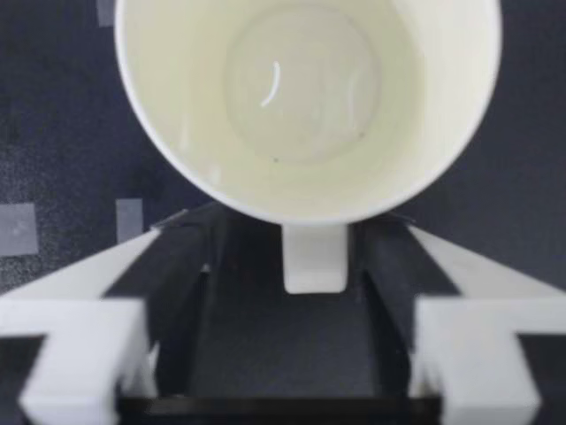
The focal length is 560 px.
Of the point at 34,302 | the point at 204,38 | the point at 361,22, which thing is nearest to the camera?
the point at 34,302

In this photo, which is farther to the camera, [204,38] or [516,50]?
[516,50]

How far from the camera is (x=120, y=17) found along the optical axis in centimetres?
11.5

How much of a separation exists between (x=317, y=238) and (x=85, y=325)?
7.3cm

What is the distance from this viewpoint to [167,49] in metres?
0.138

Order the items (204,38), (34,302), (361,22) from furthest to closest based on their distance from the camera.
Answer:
(361,22)
(204,38)
(34,302)

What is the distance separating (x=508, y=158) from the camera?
0.667 ft

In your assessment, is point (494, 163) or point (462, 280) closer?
point (462, 280)

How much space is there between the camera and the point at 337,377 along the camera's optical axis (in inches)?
8.37

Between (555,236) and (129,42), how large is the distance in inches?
6.48

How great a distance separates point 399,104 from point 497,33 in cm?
6.3

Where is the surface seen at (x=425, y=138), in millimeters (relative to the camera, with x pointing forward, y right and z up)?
(137, 35, 20)

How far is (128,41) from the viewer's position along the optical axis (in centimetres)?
11.7

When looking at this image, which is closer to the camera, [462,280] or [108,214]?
[462,280]

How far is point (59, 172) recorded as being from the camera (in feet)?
0.674

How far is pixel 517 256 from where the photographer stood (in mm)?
207

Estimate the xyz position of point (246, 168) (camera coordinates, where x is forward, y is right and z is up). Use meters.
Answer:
(0.164, -0.010, 0.015)

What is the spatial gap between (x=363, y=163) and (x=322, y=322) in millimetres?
68

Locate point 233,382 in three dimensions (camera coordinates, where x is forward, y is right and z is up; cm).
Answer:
(21.3, -1.8, -6.1)

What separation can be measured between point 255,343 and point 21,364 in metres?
0.156

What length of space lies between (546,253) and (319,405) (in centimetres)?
17.3

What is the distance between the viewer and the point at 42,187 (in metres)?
0.206

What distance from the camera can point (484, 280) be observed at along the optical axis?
2.98 inches
